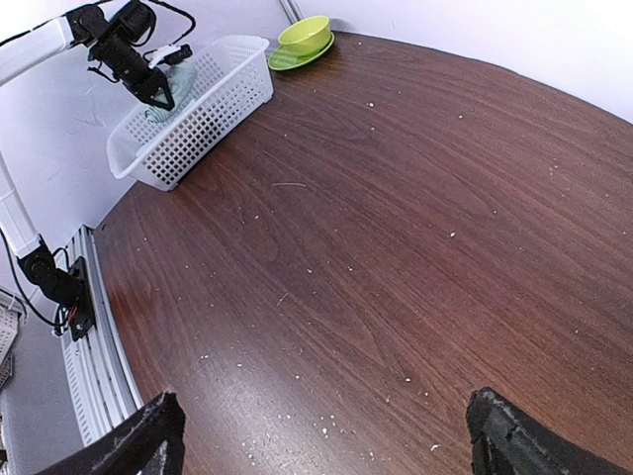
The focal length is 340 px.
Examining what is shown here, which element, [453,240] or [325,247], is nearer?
[453,240]

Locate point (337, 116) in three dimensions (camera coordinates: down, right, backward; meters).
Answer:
(-0.181, 0.025, -0.490)

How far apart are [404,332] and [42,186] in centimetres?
77.1

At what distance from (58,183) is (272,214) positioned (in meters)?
0.55

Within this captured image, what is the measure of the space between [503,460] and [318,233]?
0.33 meters

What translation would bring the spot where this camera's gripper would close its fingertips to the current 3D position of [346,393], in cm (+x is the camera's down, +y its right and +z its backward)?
(9.2, 2.2, -19.6)

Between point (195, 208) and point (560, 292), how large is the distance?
1.649 feet

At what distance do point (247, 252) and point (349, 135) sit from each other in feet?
0.70

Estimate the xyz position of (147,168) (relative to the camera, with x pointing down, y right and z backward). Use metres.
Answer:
(-0.108, -0.281, -0.487)

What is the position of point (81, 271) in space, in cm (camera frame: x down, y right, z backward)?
(7.3, -48.4, -55.5)

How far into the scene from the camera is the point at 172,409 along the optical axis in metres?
0.09

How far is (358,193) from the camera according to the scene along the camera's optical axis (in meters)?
0.40

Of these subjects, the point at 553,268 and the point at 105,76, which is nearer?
the point at 553,268

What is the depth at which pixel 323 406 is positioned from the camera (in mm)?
289

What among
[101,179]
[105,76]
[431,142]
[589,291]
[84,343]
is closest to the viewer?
[589,291]

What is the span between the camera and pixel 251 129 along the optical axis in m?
0.56

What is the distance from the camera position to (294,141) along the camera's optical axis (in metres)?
0.50

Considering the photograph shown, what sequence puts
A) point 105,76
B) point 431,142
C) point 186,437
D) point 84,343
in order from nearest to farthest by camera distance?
point 186,437
point 431,142
point 84,343
point 105,76

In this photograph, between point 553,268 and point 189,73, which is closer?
point 553,268

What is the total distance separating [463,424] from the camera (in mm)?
236

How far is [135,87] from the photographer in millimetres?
505

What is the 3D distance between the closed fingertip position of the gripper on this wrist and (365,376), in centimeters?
21.6

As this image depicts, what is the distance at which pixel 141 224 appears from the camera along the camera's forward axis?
0.56m

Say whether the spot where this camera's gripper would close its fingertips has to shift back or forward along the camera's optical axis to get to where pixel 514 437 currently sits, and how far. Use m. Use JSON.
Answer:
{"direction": "back", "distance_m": 0.028}

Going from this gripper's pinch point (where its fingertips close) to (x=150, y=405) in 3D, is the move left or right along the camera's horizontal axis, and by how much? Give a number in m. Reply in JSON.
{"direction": "left", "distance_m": 0.050}

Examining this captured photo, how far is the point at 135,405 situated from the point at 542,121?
0.65m

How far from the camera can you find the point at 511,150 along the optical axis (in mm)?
346
